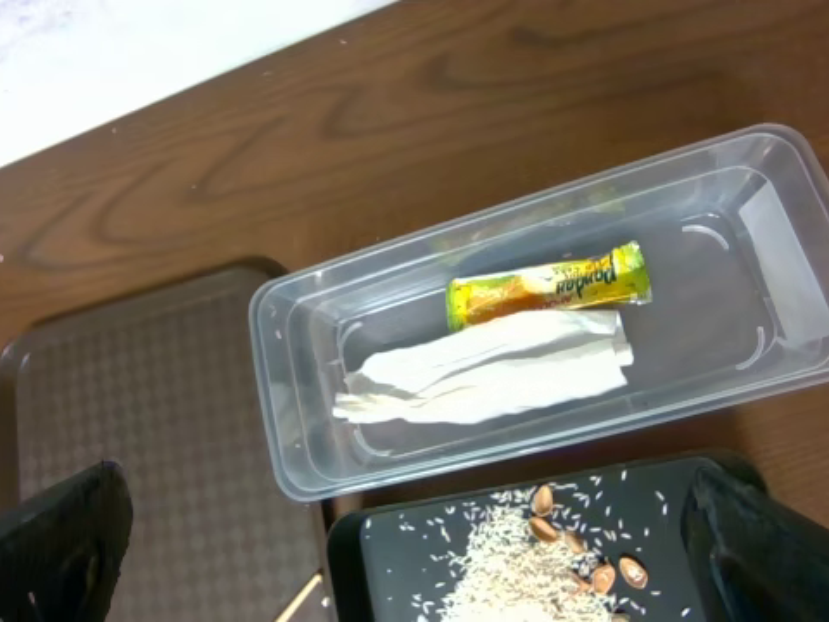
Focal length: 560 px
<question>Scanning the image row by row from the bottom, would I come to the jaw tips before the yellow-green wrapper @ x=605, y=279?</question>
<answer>yes</answer>
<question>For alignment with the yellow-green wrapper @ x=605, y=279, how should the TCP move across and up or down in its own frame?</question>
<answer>132 mm to the right, then 62 mm down</answer>
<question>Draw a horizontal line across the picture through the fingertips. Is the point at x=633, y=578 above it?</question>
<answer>no</answer>
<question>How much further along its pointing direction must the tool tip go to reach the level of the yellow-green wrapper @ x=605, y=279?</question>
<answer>268 mm</answer>
